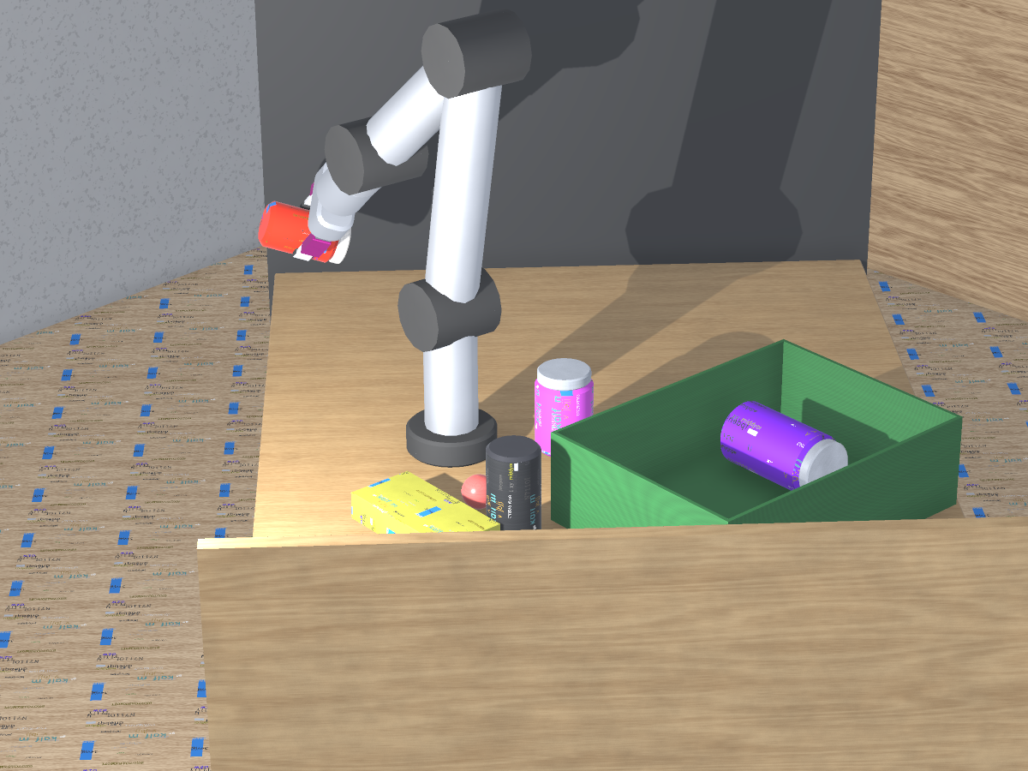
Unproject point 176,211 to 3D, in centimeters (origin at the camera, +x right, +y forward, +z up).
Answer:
(-77.4, 624.7, 40.0)

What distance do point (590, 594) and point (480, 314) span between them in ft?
2.74

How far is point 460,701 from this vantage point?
8.689 ft

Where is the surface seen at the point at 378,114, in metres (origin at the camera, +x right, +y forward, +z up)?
(-0.166, 3.329, 0.332)

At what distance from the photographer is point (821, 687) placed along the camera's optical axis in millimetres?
2660

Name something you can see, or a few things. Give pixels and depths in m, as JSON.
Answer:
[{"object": "jar", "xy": [779, 446], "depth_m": 3.336}, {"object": "can", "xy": [514, 482], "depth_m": 3.208}]

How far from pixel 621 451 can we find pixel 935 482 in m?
0.38

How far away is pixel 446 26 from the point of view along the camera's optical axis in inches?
124.19

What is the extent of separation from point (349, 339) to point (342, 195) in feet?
1.25

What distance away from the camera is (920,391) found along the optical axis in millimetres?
5744

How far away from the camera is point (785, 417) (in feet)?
11.07

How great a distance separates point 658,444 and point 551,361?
0.18 meters

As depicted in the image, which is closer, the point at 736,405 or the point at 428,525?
the point at 428,525

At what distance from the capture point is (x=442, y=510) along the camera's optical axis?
326.1 cm

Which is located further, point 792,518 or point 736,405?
point 736,405

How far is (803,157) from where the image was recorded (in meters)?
3.96

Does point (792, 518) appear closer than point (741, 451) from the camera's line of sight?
Yes

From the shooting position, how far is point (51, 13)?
5813 millimetres
